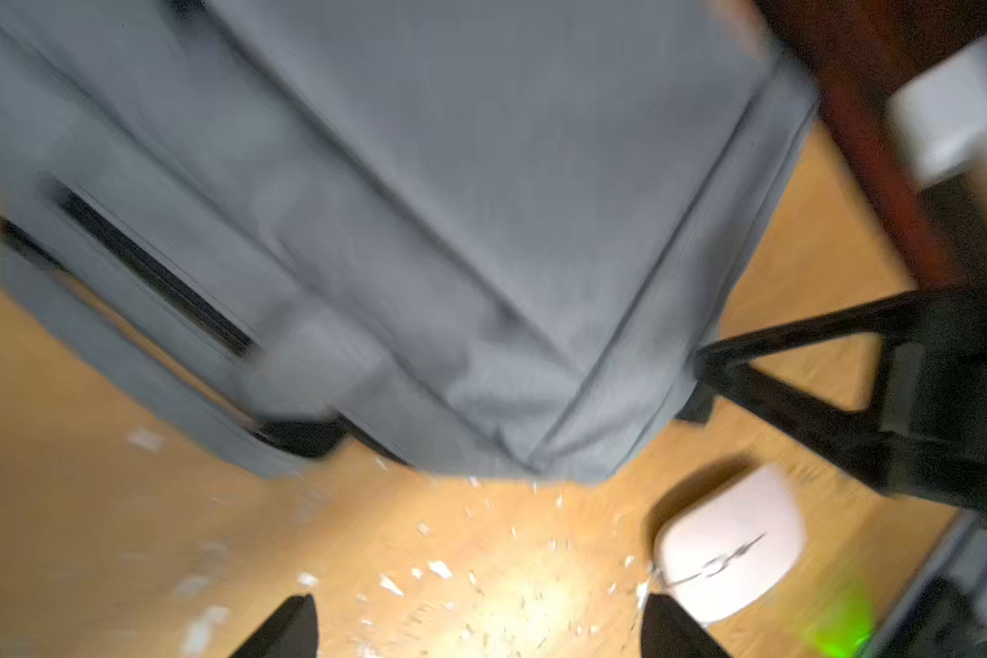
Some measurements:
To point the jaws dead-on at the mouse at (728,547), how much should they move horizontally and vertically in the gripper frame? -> 15.1 centimeters right, 10.0 centimeters down
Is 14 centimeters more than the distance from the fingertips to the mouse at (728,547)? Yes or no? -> no
